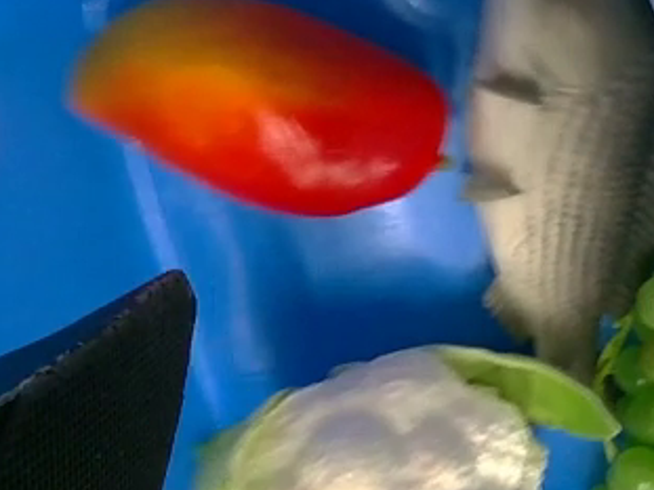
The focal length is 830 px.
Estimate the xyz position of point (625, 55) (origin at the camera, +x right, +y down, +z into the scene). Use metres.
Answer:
(0.086, -0.056, 0.227)

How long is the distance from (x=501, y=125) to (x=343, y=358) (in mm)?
127

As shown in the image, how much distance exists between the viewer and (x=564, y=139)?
0.794 feet

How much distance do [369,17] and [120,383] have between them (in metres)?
0.192

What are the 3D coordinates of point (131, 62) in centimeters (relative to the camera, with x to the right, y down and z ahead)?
(-5.7, -5.5, 25.1)

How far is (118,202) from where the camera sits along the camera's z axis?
0.309 m

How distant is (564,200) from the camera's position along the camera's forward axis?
0.847 ft

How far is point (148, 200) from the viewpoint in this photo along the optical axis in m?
0.319

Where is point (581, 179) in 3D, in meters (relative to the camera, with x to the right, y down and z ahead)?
(0.081, -0.022, 0.253)

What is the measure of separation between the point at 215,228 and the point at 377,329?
73mm

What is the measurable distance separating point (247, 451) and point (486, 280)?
0.346 ft

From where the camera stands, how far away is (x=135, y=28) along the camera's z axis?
25.2cm

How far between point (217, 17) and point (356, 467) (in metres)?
0.144

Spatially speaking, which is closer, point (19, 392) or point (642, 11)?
point (19, 392)

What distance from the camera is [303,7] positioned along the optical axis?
27.8 centimetres

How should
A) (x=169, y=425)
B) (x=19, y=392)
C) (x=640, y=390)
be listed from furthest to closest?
(x=640, y=390)
(x=169, y=425)
(x=19, y=392)

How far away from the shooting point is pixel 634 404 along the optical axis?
0.946ft

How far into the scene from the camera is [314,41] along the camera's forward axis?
0.245 metres

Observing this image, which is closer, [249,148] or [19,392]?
[19,392]

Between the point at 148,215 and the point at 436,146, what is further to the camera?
the point at 148,215

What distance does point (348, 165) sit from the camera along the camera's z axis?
0.249m

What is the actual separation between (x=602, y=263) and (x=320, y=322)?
0.111m

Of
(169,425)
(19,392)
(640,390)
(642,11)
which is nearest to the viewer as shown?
(19,392)
